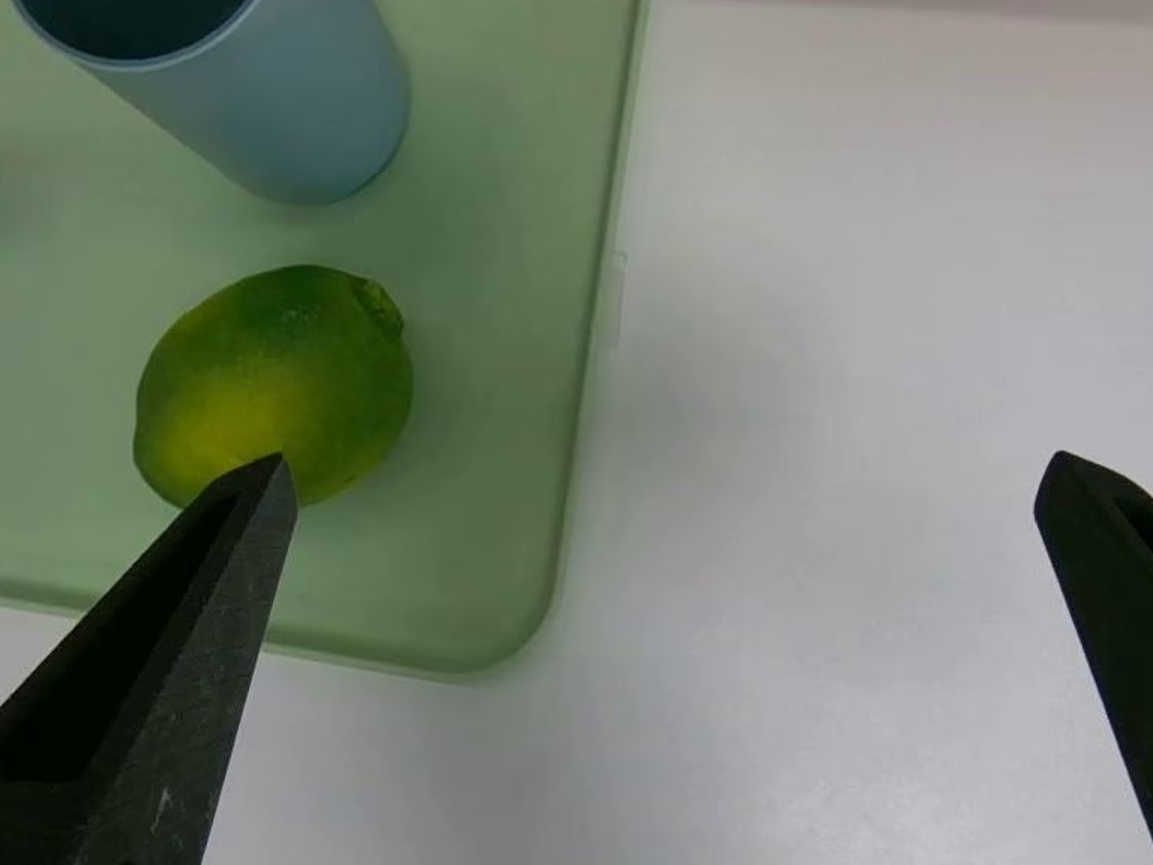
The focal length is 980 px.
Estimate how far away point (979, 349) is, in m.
0.297
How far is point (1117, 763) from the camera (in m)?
0.286
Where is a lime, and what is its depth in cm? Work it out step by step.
Position in the image: (278, 386)
Endpoints: (138, 385), (413, 385)
Apparent size = 413 - 138 = 275 px
Actual size ≈ 7.6 cm
Distance = focal length * actual size / apparent size = 980 * 7.6 / 275 = 27.1 cm
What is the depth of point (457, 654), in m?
0.311
